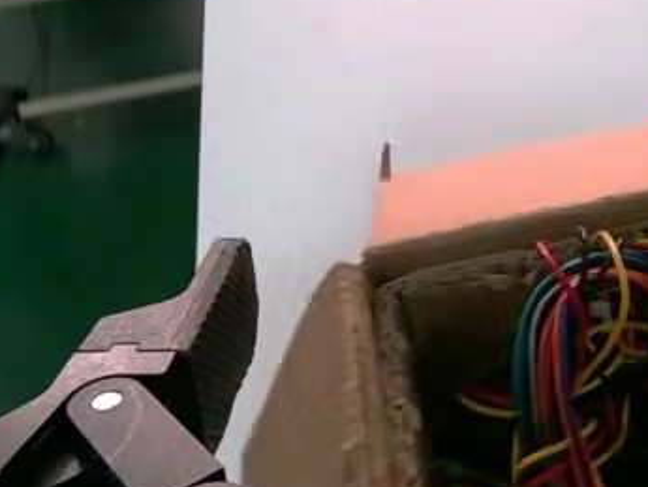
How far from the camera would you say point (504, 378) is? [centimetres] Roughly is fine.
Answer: 24
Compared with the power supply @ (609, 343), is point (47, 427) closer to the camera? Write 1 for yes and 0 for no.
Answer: 1
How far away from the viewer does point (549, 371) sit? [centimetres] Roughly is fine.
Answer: 20
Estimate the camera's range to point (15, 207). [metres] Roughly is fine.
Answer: 1.74
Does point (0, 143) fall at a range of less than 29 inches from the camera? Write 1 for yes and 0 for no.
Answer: 0
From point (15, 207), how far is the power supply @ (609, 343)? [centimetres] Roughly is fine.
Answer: 168
